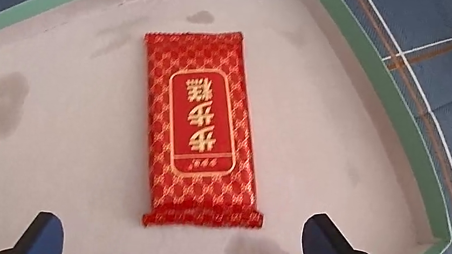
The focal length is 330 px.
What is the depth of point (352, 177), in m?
0.170
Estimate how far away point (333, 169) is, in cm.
17.3
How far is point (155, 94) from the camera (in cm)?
18.1
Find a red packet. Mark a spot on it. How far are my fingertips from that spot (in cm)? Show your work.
Where the fingertips would meet: at (181, 213), depth ≈ 12.9 cm
Red packet: at (201, 167), depth ≈ 16.3 cm
Ahead = object depth − fingertip depth = 16.3 − 12.9 = 3.4 cm
Right of the fingertips ≈ 1.0 cm
Down from the fingertips ≈ -1.4 cm
Distance = √(ahead² + right² + down²) = √(3.4² + 1.0² + (-1.4)²) = 3.8 cm
